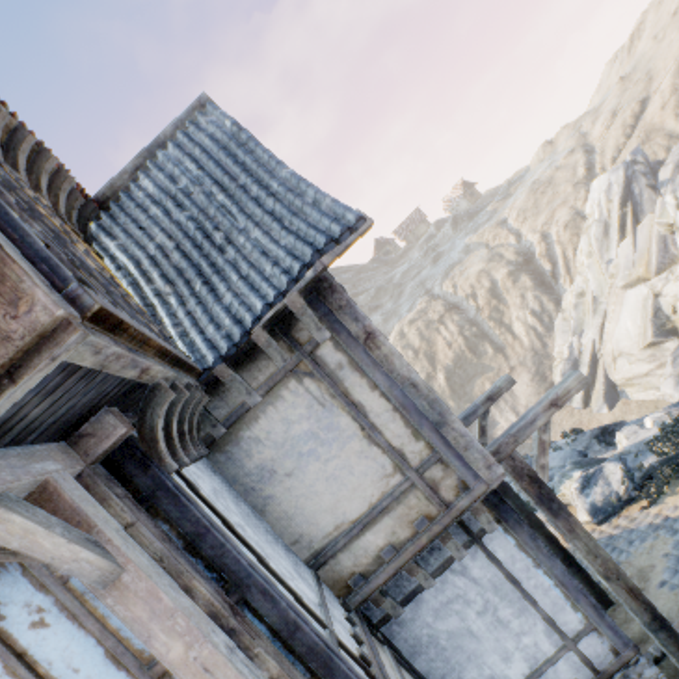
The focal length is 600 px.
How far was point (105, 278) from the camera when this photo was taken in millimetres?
4736

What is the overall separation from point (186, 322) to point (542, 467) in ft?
14.8

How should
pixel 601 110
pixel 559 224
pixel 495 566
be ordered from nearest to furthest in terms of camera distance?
pixel 495 566 → pixel 559 224 → pixel 601 110

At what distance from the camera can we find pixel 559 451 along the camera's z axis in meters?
16.0

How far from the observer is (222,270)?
693cm

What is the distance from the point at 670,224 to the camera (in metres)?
36.3

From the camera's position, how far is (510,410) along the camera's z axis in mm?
46473

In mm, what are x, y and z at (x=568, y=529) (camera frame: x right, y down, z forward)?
(2789, 2333, 7015)

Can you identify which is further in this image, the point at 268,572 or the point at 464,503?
the point at 464,503

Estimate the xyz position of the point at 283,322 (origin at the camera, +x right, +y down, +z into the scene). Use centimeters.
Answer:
(-60, -14, 648)

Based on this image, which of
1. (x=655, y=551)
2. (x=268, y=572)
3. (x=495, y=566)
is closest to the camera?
(x=268, y=572)

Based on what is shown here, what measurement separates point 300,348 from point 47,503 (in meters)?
3.73

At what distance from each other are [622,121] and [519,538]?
6212 cm

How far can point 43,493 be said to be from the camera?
9.59 ft

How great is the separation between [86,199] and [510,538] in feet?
22.6

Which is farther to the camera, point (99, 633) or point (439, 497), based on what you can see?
point (439, 497)

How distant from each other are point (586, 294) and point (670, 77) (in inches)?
897

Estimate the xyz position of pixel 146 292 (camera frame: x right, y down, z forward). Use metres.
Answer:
(-2.31, -0.51, 7.24)

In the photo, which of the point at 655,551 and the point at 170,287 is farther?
the point at 655,551

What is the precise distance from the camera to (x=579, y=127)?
76368 mm

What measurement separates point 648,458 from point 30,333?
12846mm

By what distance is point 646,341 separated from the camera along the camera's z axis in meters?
36.9

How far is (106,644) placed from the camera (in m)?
3.70
